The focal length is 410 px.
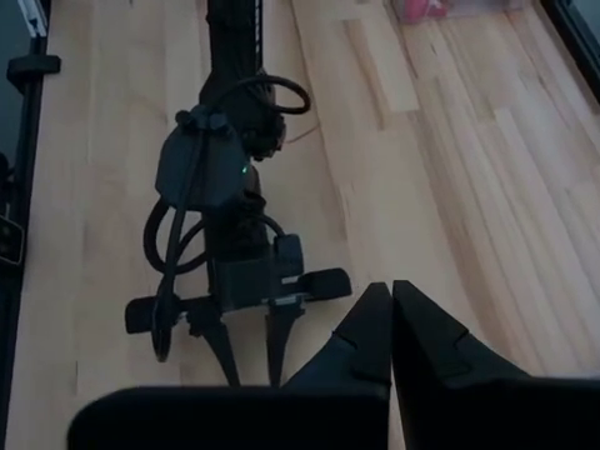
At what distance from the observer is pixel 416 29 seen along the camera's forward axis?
0.57 meters

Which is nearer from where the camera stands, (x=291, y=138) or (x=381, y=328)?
(x=381, y=328)

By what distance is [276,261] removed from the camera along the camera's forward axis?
1.101 feet

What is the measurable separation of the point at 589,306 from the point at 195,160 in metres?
0.42

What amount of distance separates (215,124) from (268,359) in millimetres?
205

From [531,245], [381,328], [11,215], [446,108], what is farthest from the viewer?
[446,108]

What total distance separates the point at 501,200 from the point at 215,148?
34.0 cm

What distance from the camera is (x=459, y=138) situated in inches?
19.52

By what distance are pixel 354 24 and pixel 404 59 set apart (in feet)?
0.31

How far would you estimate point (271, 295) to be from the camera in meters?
0.35

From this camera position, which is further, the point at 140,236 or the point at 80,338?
the point at 140,236

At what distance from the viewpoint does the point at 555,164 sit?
0.48 meters

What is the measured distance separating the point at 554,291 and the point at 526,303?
3.6cm

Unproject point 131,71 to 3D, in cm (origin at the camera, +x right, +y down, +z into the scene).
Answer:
(-21.7, -19.9, 55.0)

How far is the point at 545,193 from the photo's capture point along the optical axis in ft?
1.51

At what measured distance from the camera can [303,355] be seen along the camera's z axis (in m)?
0.40

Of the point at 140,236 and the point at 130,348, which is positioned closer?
the point at 130,348

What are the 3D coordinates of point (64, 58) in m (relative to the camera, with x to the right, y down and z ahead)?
(-0.306, -0.218, 0.561)

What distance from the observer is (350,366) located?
0.06 m

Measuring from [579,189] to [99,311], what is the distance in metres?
0.56

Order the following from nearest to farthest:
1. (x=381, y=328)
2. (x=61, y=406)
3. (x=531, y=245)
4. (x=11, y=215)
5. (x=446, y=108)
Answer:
(x=381, y=328), (x=61, y=406), (x=531, y=245), (x=11, y=215), (x=446, y=108)

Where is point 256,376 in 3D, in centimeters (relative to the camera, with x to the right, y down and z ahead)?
(-4.0, 14.5, 39.0)

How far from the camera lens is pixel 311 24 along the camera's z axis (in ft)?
1.91
